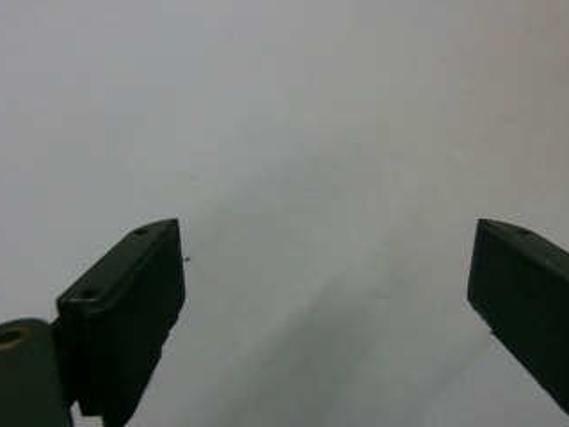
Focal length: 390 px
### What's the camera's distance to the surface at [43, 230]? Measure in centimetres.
17.7

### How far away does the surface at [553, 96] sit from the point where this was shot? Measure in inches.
7.1

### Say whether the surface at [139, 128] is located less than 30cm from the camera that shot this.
yes

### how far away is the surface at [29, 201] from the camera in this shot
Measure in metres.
0.188

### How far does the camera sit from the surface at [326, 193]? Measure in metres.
0.168

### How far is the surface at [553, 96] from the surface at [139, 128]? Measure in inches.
8.2

